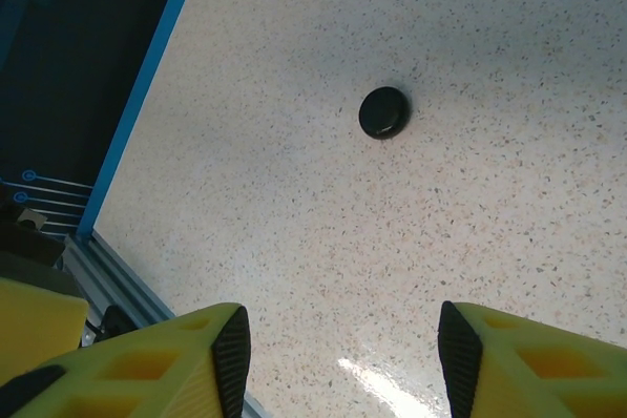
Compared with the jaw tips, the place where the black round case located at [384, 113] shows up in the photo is higher.
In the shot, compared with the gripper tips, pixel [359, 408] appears lower.
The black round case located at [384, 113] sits 11.5 inches from the gripper's fingertips.
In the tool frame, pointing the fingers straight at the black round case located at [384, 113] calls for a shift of 1.6 inches to the right and 1.8 inches down.
